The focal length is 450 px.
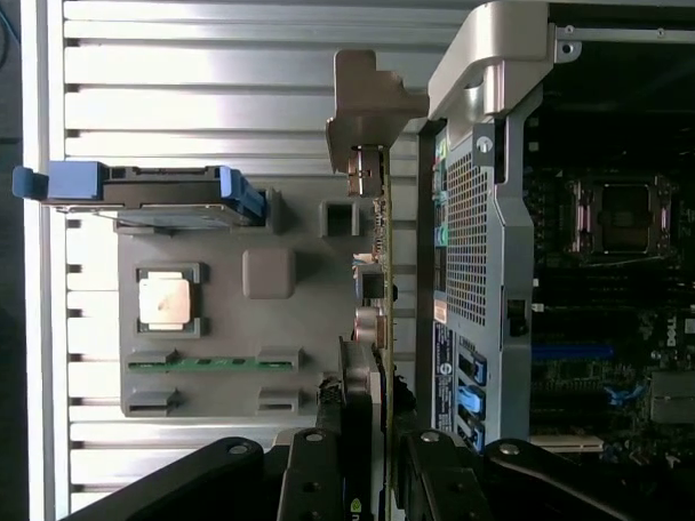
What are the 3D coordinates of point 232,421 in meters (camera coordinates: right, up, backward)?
(-0.104, -0.145, -0.402)

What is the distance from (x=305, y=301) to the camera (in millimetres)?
402

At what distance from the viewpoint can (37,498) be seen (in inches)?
15.87

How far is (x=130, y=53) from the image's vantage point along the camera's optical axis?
0.40 meters

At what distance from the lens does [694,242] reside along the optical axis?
1.314 feet

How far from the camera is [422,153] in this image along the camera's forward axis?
1.288 feet

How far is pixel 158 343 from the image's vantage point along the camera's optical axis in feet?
1.29

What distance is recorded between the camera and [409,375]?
0.41 meters

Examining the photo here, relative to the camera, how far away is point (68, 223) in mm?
399

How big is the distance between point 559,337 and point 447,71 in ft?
0.81

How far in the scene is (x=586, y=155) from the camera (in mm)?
393

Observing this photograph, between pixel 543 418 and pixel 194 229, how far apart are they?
0.35 meters

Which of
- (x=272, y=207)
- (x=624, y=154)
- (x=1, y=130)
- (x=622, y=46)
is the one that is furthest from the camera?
(x=1, y=130)

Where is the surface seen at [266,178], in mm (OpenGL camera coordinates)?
(-72, 73, -404)

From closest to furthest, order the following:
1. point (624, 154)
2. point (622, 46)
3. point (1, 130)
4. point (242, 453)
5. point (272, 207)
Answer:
point (242, 453), point (622, 46), point (272, 207), point (624, 154), point (1, 130)

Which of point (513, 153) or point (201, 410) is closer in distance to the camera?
point (513, 153)

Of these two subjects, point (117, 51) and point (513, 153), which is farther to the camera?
point (117, 51)

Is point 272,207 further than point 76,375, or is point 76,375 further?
point 76,375

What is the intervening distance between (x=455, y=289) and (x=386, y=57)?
0.22 meters

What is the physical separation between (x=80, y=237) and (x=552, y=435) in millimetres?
457

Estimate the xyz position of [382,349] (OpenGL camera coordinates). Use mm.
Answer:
(12, -30, -151)

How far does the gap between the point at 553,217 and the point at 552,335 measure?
10.3 centimetres

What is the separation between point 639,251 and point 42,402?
21.65 inches
